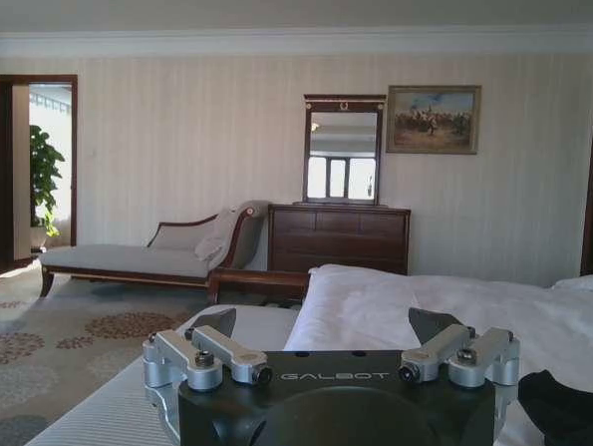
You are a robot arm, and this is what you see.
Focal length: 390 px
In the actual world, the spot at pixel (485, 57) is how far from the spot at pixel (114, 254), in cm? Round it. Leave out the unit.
364
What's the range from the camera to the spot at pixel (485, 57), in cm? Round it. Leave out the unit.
341
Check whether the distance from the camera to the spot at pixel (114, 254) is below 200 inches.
yes
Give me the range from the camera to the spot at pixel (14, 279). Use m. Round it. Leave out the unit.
3.86
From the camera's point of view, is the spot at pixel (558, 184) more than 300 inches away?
no
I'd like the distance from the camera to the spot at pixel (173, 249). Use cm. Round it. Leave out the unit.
371
